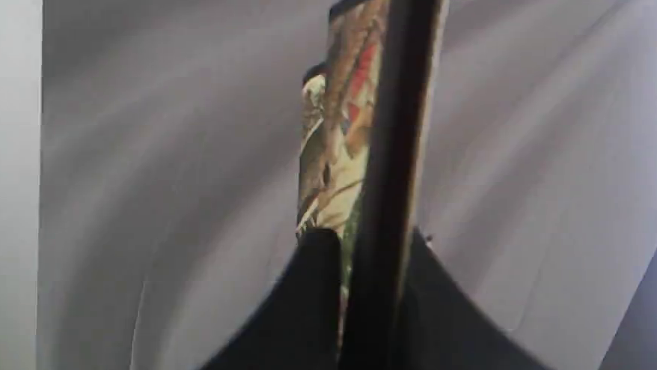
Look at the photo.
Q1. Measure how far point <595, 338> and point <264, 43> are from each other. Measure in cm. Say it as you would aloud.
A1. Ninety-seven centimetres.

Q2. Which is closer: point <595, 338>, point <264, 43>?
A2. Point <264, 43>.

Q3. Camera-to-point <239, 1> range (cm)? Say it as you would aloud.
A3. One hundred eleven centimetres.

